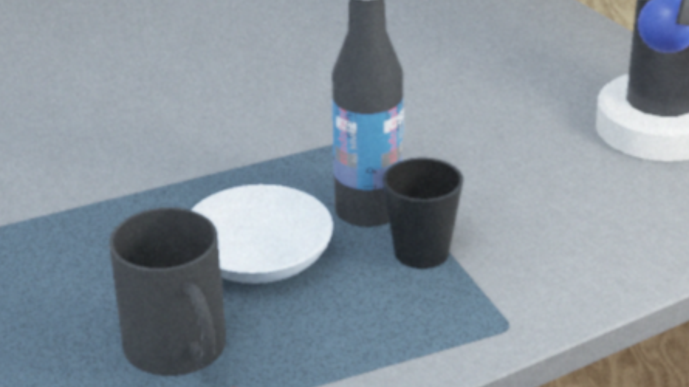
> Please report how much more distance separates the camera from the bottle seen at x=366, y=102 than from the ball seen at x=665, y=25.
That's about 0.21 metres.
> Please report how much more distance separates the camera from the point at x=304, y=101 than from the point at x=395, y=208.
That's about 0.27 metres.
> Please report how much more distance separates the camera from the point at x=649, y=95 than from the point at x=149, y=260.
That's about 0.20 metres.
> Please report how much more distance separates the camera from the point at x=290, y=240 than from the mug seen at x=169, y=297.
That's about 0.18 metres.
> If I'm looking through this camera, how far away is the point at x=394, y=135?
Its depth is about 1.26 metres.
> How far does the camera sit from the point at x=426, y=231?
1.22 metres, roughly.
